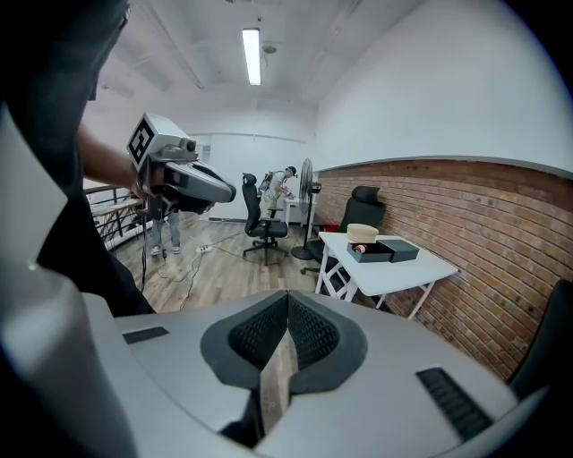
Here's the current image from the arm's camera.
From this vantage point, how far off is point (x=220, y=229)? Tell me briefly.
The camera is 2.80 meters from point (x=220, y=229).
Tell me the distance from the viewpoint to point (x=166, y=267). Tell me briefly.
I'd say 1.35 meters.
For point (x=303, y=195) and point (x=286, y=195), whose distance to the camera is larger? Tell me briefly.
Point (x=286, y=195) is more distant.
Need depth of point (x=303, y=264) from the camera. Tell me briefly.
1.89 meters.
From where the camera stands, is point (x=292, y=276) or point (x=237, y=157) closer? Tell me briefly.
Should be point (x=292, y=276).
